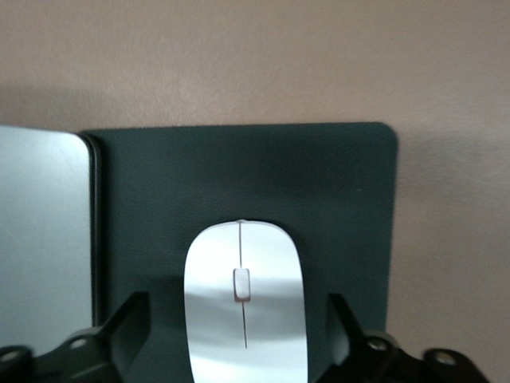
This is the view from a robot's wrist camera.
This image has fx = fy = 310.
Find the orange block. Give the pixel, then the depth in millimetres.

can't see any orange block

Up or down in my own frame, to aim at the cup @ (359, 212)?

not found

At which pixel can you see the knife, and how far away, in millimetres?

knife not found

what sideways move puts the gripper in line with the white mouse @ (243, 302) (millimetres)?

right by 4 mm

